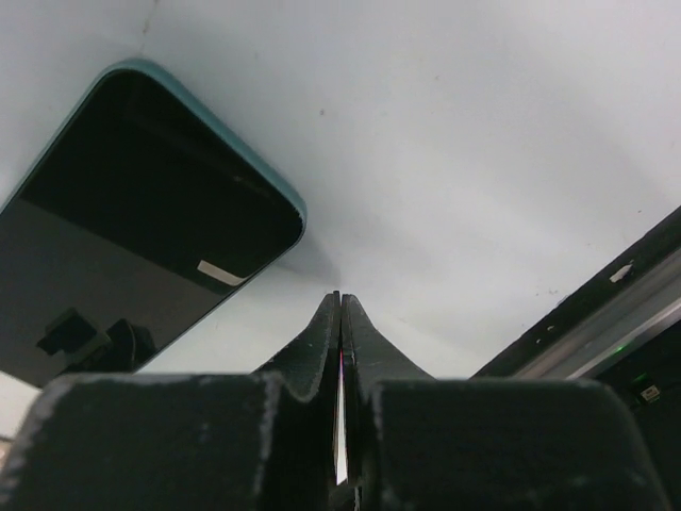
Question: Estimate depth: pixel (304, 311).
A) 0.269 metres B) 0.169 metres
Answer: B)

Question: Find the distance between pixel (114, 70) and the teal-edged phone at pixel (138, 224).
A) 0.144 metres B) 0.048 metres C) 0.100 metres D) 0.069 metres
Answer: B)

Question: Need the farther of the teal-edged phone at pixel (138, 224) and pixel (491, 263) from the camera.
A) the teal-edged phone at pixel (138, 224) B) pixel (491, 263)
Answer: B)

